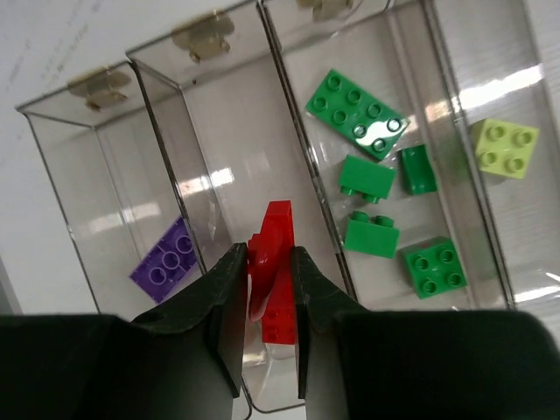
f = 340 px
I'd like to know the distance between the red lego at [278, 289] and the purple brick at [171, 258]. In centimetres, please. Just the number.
12.5
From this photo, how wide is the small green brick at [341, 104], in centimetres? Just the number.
3.1
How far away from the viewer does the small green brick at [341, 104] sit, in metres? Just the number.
0.227
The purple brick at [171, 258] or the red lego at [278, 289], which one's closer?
red lego
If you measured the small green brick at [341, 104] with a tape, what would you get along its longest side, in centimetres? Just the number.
6.3
